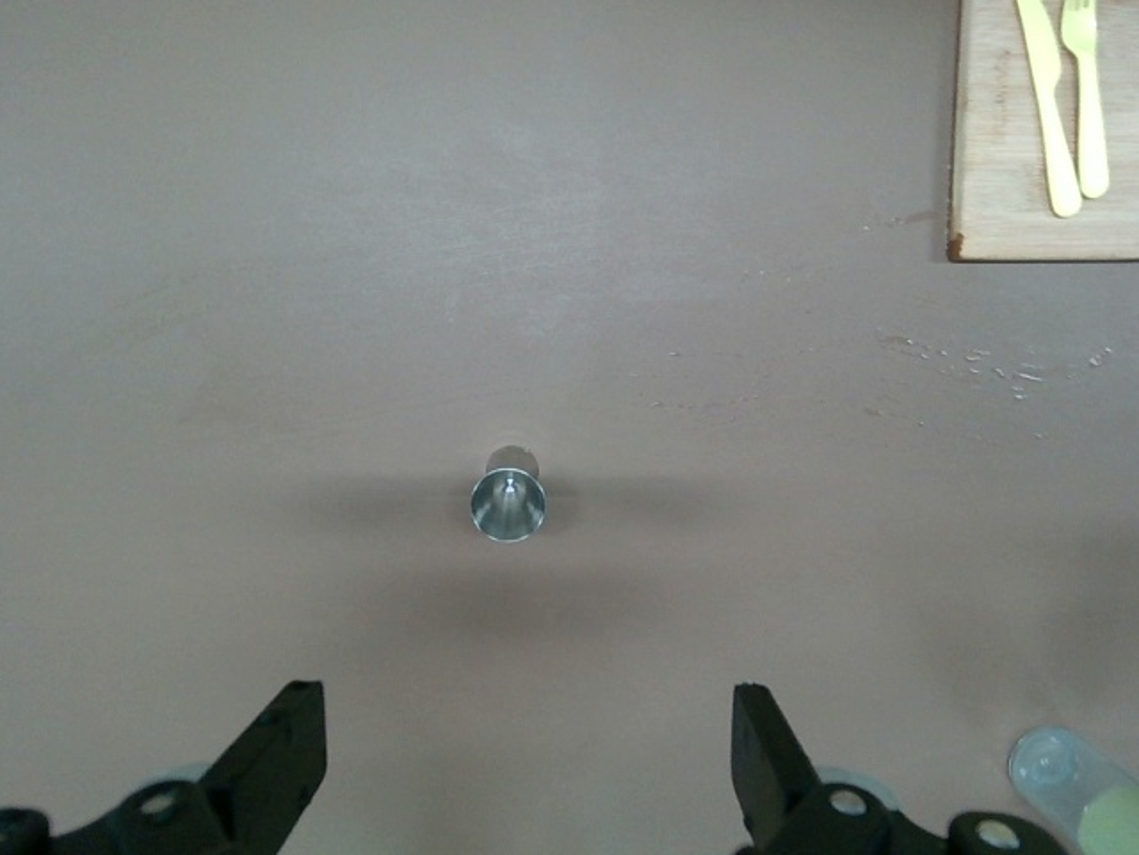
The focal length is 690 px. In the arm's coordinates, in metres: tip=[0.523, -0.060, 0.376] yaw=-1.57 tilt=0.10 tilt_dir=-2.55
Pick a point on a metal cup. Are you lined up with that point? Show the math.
Metal cup: at (508, 499)
Where the gripper would land: (534, 431)
Error right in the picture ≈ -0.017 m
Error up in the picture ≈ -0.025 m
Picture right, in the arm's axes = (cos(yaw), sin(yaw)) = (cos(-1.57), sin(-1.57)) = (0.001, -1.000)
Picture up, in the arm's axes = (-sin(yaw), cos(yaw)) = (1.000, 0.001)
Move = error right · picture right + error up · picture up = -0.017 · (0.001, -1.000) + (-0.025) · (1.000, 0.001) = (-0.025, 0.017) m
Goal = tip + move = (0.523, -0.060) + (-0.025, 0.017) = (0.498, -0.043) m
Distance to move = √((-0.025)² + 0.017²) = 0.030 m
Lined up (within 0.02 m)? 0.030 ≥ 0.02, so no
